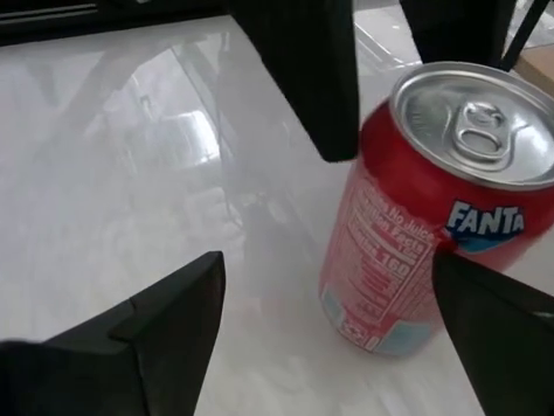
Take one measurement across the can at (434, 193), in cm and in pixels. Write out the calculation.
Real size ≈ 12.2 cm
Edges: (322, 306), (538, 90)
Apparent size = sqrt((538 - 322)^2 + (306 - 90)^2) = 305 px
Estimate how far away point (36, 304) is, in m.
0.188
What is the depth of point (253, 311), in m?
0.207
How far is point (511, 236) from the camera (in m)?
0.105
